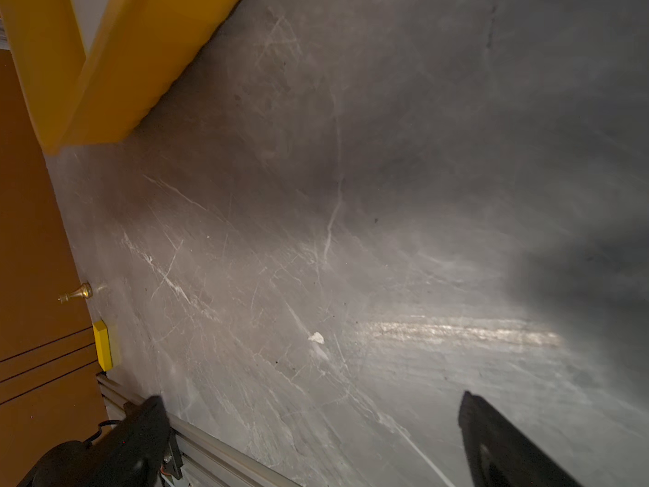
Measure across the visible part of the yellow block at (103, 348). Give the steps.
Physical size ≈ 9.5 cm
Endpoints: (98, 320), (107, 371)
Apparent size = √((107 − 98)² + (371 − 320)²) = 52 px
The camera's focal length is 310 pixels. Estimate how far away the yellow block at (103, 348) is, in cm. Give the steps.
Depth = focal length × physical size / apparent size = 310 × 9.5 / 52 = 56.6 cm
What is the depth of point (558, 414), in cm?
12.2
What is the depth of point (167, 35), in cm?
18.0
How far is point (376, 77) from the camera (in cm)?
14.3
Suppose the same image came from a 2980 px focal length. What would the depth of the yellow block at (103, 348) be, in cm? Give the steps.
Depth = focal length × physical size / apparent size = 2980 × 9.5 / 52 = 544.4 cm
